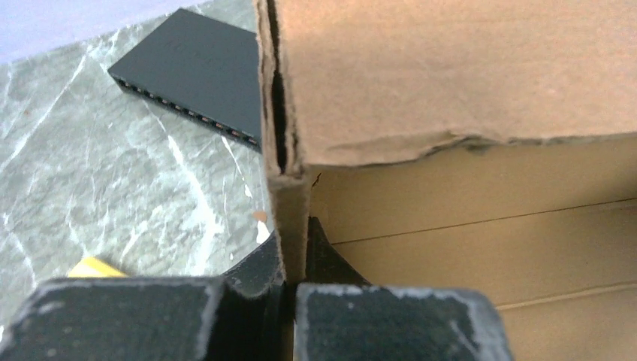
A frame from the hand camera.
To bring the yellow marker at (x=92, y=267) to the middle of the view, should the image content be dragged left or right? right
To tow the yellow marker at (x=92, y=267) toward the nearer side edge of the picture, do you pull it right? no
